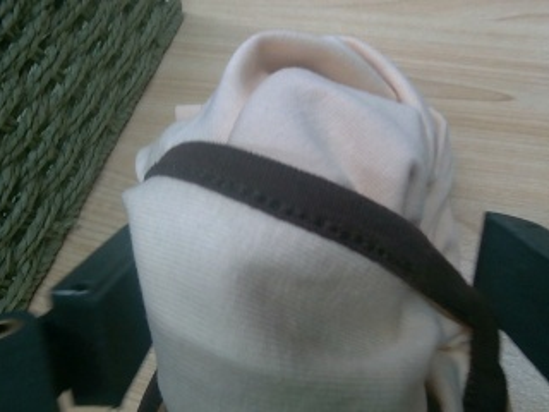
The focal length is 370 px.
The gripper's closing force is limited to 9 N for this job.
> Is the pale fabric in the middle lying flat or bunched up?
The pale fabric is bunched up and folded over on itself.
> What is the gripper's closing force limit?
9 N
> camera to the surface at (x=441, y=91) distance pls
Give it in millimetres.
160 mm.
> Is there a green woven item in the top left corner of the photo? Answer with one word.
Yes
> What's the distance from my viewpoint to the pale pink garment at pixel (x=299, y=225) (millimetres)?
51 mm.
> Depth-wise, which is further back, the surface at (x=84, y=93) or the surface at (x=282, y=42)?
The surface at (x=84, y=93).
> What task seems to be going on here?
The gripper seems to be picking up or handling a piece of clothing or cloth.
